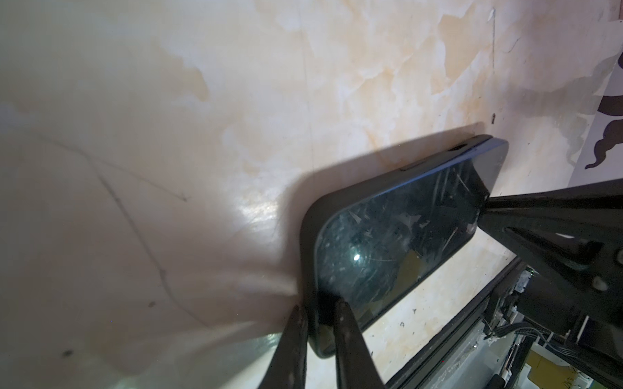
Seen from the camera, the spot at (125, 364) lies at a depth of 2.5 inches.
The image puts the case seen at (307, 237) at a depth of 3.2 inches.
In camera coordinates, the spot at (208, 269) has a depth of 2.7 inches.
